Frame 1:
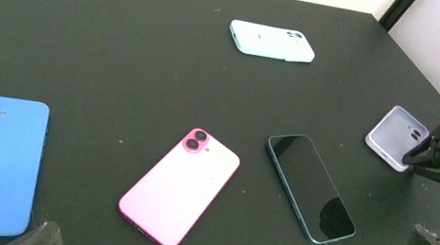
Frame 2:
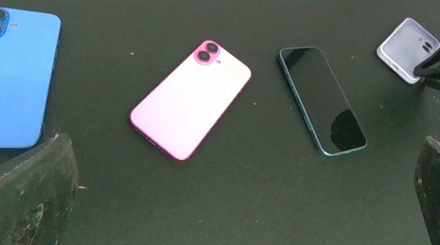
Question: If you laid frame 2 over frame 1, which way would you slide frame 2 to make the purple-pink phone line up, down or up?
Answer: down

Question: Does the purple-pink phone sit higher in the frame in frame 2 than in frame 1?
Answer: yes

